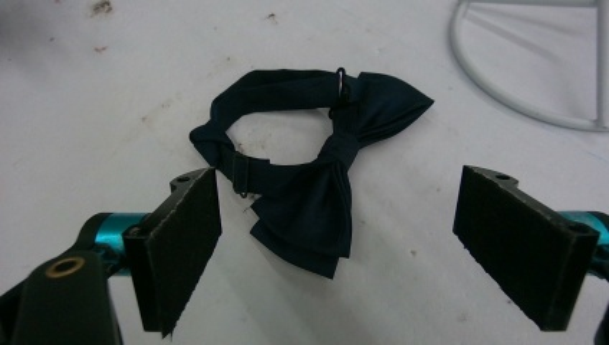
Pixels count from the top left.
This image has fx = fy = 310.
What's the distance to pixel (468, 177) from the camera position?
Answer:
9.5 centimetres
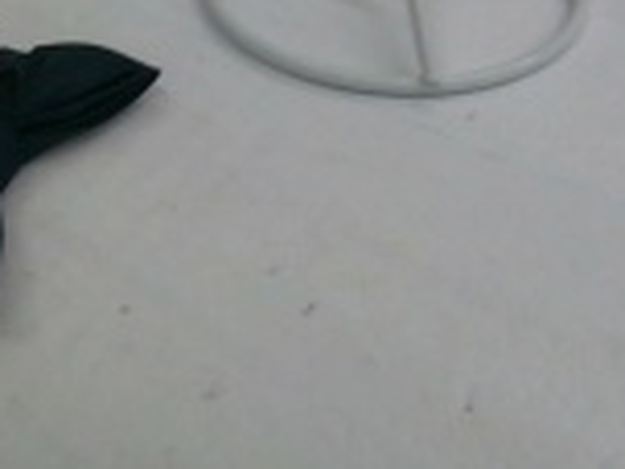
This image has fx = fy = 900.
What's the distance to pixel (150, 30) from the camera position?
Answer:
29.6 centimetres
